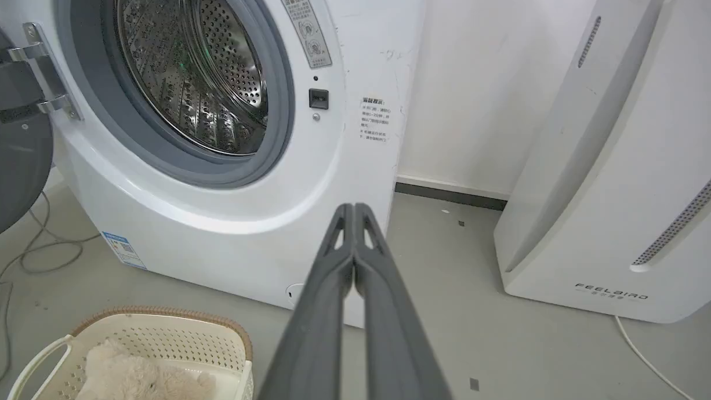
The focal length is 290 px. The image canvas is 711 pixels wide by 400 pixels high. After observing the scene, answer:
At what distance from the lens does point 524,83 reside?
0.697m

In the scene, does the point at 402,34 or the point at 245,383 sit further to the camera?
the point at 245,383

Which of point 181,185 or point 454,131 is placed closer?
point 181,185

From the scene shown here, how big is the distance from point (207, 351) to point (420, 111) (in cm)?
74.8

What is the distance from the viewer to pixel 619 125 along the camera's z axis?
15.86 inches

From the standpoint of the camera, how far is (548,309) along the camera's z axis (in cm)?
67.2

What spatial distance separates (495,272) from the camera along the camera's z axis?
0.750m

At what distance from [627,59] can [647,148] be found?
128mm

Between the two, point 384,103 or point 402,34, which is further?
point 384,103

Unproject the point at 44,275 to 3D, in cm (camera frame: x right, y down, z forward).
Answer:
(-77.3, 18.8, 66.0)

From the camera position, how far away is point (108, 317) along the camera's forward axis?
1.466 feet

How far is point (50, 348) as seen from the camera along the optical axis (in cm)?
38.2

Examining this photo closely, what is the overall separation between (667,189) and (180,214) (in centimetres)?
79.2

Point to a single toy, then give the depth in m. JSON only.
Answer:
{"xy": [135, 381], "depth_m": 0.346}

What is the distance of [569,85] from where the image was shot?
51.3cm

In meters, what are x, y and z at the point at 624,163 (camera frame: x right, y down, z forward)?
(0.399, -0.054, 0.419)

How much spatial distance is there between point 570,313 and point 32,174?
107.7cm

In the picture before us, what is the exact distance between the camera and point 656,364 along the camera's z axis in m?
0.574
